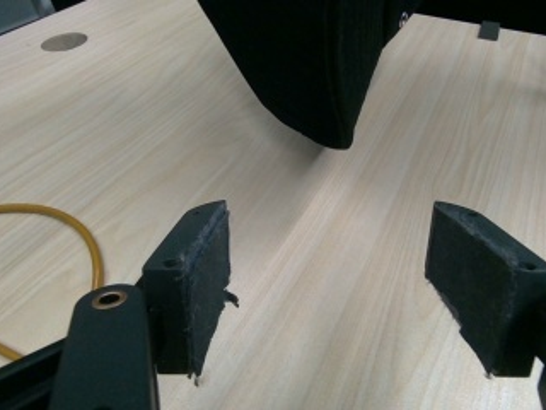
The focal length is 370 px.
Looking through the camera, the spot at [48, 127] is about 0.322 meters away.
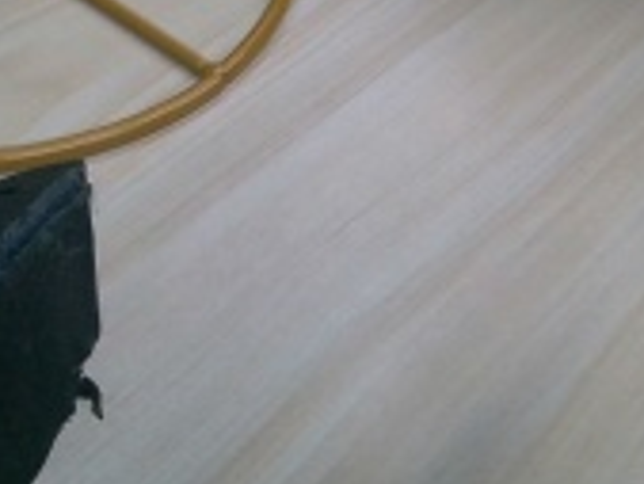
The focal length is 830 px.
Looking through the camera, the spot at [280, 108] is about 0.202 meters away.
